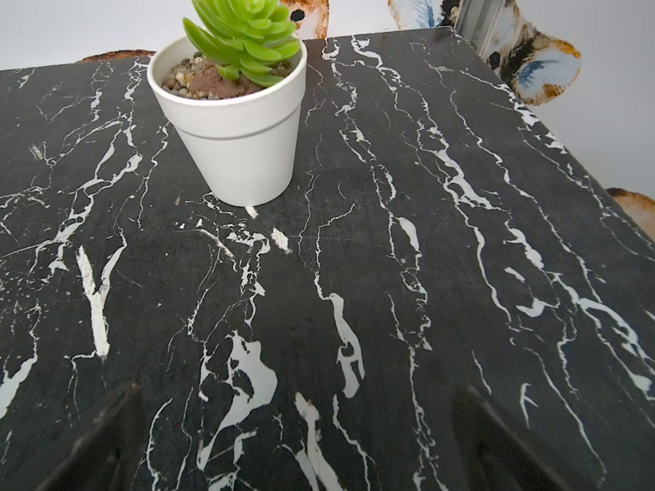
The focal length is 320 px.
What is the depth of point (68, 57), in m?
0.402
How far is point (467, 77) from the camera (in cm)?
32.5
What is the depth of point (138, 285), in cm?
19.6
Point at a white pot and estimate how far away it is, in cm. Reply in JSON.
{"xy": [238, 134], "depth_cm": 17.4}
